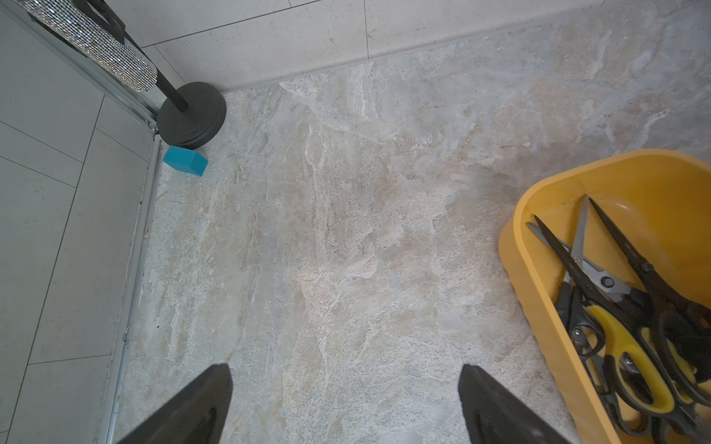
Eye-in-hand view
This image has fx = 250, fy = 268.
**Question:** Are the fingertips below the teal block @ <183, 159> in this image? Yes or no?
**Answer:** Yes.

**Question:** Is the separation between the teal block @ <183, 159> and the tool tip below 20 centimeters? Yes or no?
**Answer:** No.

